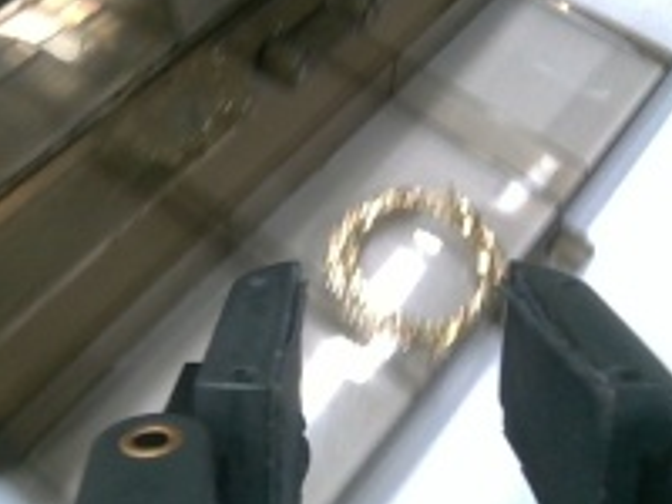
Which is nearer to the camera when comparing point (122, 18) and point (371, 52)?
point (122, 18)

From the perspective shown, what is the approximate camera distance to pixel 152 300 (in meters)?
0.175

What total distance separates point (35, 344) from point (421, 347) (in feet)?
0.294

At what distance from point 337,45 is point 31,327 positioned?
3.67 inches

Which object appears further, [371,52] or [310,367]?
[371,52]

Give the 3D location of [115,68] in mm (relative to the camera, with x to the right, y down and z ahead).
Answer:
(-39, -32, 129)

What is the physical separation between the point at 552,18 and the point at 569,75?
0.026m

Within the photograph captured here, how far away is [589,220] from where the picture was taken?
0.677 feet

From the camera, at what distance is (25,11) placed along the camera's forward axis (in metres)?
0.108

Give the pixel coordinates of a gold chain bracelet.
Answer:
(414, 263)

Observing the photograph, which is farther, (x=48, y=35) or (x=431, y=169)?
(x=431, y=169)

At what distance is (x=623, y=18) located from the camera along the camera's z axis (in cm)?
24.8

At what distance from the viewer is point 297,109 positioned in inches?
7.40

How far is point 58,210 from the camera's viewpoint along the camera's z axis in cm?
13.4

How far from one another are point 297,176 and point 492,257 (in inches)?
2.27

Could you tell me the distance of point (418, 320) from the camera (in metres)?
0.185

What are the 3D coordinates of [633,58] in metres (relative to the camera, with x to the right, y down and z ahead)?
(0.097, -0.063, 0.240)

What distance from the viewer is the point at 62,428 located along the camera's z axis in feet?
0.551
